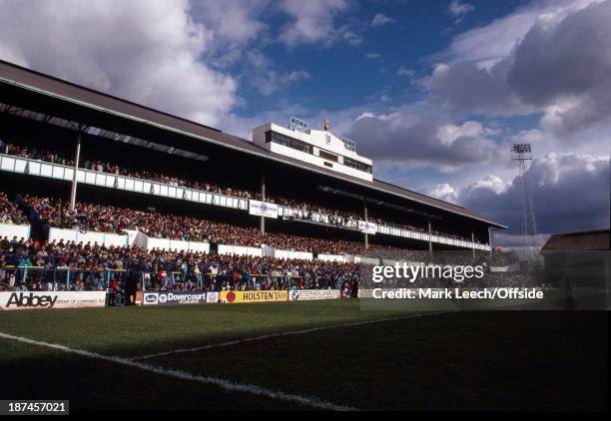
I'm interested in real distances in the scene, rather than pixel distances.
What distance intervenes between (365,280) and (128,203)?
22234mm

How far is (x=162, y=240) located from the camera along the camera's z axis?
32219 mm

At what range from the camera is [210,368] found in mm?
6273

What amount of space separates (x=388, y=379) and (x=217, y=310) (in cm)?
1372

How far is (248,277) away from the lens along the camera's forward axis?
27.9m

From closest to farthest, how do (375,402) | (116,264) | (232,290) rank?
(375,402), (116,264), (232,290)

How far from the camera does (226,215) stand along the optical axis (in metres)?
45.4

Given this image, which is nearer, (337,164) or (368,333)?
(368,333)

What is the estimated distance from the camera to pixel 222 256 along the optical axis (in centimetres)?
3094

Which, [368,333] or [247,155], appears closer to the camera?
[368,333]

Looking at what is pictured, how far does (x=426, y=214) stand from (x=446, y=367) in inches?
2703

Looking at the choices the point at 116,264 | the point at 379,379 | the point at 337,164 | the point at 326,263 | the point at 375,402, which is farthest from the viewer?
the point at 337,164

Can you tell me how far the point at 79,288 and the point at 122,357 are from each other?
48.2 feet

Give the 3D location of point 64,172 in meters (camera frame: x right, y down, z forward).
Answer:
(-18.07, -2.88, 32.00)

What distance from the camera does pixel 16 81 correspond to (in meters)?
28.0

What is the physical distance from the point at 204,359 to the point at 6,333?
598cm

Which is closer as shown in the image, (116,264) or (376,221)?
(116,264)

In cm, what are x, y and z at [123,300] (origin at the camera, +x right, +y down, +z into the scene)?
(-904, 448, 2117)

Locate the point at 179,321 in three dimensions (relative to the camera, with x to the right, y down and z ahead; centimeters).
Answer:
(-386, 340, 1304)

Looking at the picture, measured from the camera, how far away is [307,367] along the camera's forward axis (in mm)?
6324

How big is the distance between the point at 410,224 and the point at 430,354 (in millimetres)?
63975

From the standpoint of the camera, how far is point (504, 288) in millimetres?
34250

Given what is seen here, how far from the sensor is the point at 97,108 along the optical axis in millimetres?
31438
